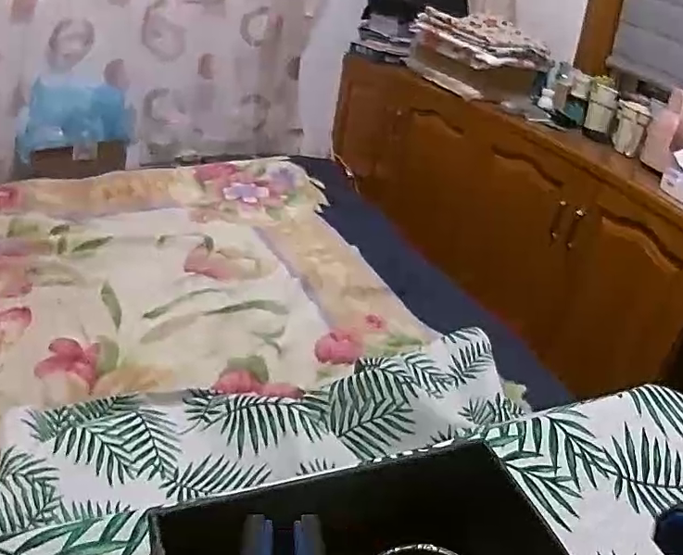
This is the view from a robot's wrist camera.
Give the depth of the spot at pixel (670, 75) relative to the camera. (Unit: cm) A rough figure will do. That's 149 cm.
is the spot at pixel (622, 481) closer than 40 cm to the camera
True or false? True.
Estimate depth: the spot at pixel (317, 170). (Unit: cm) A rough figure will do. That's 143 cm.
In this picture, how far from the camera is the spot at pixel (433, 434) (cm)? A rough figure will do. It's 59 cm away.
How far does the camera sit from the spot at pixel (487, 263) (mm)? About 1609 mm from the camera.
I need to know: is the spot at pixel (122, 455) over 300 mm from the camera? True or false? True.
